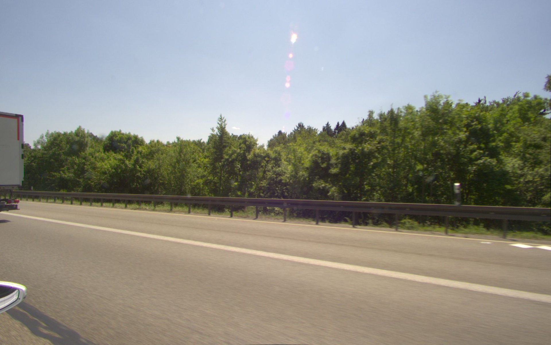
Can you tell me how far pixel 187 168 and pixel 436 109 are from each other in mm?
18334

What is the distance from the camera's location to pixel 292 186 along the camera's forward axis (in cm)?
1942

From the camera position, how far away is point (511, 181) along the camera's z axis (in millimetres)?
14085

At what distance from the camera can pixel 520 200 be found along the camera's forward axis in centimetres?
1391

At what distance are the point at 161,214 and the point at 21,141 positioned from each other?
18.4 feet

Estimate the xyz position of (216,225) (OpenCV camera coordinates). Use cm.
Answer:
(-199, 152, 942)

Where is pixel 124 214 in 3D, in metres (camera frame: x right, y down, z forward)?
(-6.70, 1.56, 12.51)

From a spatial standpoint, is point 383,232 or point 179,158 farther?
point 179,158

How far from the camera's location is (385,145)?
1283cm

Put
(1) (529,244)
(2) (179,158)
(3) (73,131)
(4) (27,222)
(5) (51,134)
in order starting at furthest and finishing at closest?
(5) (51,134)
(3) (73,131)
(2) (179,158)
(4) (27,222)
(1) (529,244)

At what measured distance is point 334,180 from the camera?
15.2 m

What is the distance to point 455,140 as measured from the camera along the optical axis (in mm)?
14381

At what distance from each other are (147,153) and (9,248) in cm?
2536

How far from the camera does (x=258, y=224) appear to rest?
31.6ft

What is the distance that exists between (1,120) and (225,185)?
16.2 meters

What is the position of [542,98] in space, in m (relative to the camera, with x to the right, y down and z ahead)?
(16.50, -4.73, 17.44)

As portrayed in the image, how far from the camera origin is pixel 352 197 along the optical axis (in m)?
15.2

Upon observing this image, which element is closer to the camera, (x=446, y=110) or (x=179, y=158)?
(x=446, y=110)

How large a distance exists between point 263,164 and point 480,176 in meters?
13.5

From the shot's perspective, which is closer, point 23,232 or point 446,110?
point 23,232

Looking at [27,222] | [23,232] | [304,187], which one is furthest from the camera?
[304,187]

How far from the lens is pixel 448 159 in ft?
47.4

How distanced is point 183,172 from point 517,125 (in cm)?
2332
